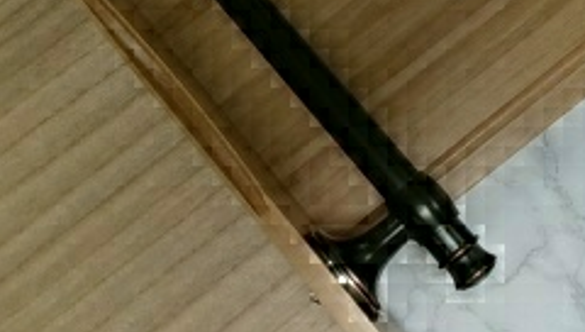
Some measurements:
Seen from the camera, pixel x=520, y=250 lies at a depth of 42 cm.
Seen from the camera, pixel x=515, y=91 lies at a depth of 42 cm.
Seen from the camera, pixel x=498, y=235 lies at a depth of 42 cm.
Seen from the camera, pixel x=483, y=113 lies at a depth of 42 cm.
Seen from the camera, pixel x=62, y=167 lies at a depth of 45 cm.
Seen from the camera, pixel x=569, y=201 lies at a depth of 42 cm.
